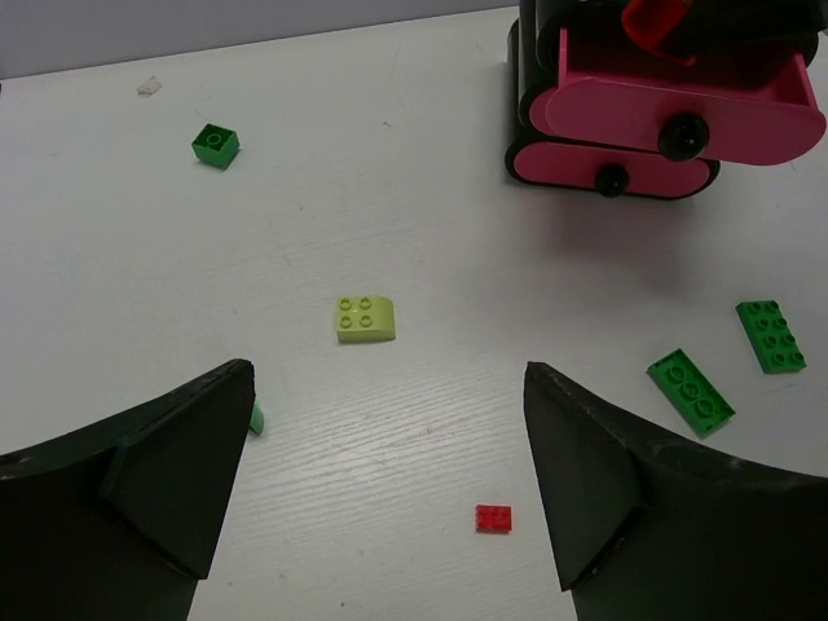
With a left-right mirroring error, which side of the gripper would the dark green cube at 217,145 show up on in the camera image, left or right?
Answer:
right
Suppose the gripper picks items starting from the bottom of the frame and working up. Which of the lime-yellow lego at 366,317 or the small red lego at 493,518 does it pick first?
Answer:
the small red lego
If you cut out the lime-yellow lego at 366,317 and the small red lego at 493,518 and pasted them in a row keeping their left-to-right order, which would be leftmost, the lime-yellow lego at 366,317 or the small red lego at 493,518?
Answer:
the lime-yellow lego
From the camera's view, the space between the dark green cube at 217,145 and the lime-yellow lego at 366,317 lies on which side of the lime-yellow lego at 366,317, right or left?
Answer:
left
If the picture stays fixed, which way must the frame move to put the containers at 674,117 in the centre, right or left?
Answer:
right
